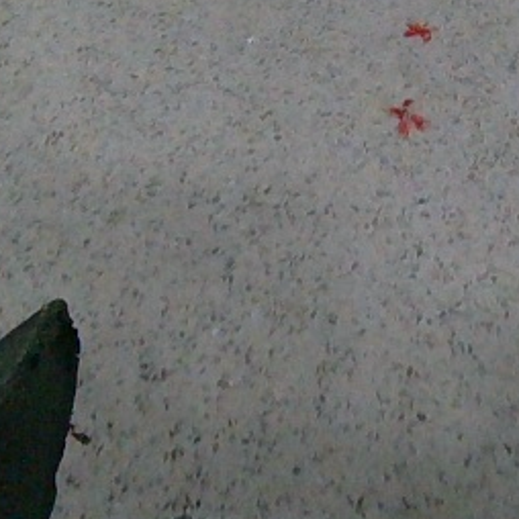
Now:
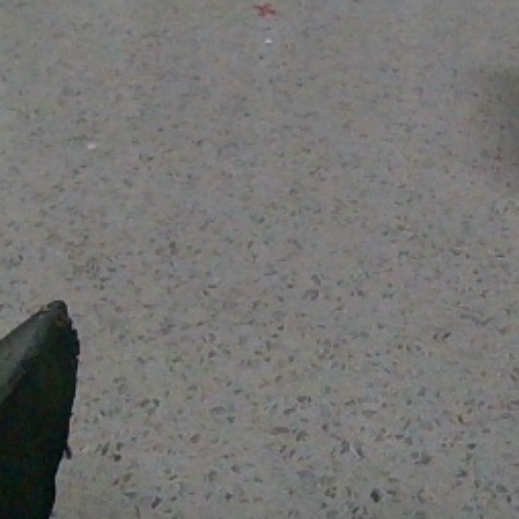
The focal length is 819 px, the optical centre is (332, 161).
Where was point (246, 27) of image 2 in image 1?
[378, 165]
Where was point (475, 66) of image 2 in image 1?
out of view
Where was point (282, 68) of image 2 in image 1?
[448, 274]
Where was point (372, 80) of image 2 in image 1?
out of view
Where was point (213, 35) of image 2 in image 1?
[332, 191]
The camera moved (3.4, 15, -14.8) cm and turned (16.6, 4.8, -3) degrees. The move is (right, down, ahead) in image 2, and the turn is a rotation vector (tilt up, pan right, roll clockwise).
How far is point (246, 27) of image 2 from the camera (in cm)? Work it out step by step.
Same point in image 1: (378, 165)
Lens distortion: small
Corrected for the turn = (378, 165) rotated by (-16.6, -4.8, 3) degrees = (303, 410)
Parallax in y = 410 - 27 = 383 px
Pixels from centre = 410 - 161 = 249 px
Depth = (focal length * move down - pixels from centre * move ahead) / parallax = (819 * 15 - 249 * (-14.8)) / 383 = (12285 - (-3685.2)) / 383 = 15970.2 / 383 = 41.7 cm
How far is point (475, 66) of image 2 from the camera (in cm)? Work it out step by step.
Same point in image 1: out of view, so can't triangulate
Estimated depth ≈ 39.2 cm
